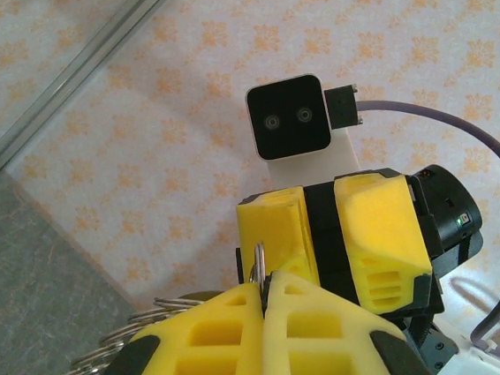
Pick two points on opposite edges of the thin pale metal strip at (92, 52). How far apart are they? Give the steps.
True size ≈ 3.7 cm
Endpoints: (86, 46), (102, 61)
Size in the image = sqrt((102 - 86)^2 + (61 - 46)^2) = 22 px
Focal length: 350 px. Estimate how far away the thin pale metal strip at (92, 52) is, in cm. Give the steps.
Depth = focal length * true size / size in the image = 350 * 3.7 / 22 = 58.9 cm
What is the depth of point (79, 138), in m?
0.670
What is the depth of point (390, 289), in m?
0.120
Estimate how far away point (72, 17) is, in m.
0.539
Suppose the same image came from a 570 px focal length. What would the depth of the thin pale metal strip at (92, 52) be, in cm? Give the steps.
Depth = focal length * true size / size in the image = 570 * 3.7 / 22 = 95.9 cm
